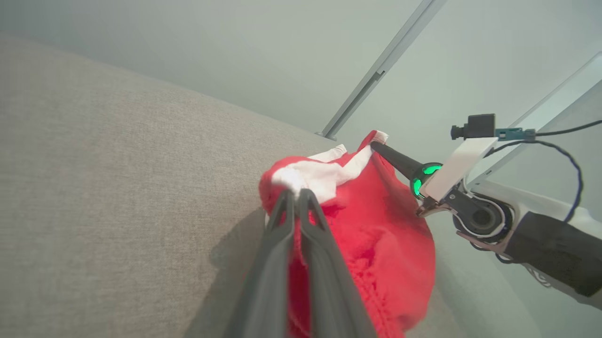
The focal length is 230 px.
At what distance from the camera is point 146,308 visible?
103 mm

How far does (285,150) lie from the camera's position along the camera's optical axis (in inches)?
11.33

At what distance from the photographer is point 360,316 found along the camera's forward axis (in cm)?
5.5

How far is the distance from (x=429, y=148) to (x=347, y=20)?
74.0cm

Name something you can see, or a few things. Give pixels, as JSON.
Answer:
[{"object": "bunched red cloth", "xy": [385, 235]}]

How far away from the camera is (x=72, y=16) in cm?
37.1

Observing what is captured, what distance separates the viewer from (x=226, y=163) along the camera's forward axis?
0.672 ft

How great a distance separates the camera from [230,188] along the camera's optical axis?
0.609ft

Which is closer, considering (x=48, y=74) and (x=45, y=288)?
(x=45, y=288)

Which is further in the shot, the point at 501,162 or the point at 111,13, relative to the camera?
the point at 501,162

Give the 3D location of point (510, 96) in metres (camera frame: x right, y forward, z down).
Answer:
(0.884, 0.927, -0.352)

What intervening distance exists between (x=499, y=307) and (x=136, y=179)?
1.557ft

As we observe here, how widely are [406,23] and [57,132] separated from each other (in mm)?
748

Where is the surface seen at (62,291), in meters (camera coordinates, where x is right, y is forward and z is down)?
(-0.099, 0.090, 0.047)

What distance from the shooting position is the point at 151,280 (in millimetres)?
112

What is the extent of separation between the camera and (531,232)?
19.8 cm

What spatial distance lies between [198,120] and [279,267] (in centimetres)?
20.9

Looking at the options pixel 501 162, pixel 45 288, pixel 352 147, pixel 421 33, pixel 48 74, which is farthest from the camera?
pixel 501 162
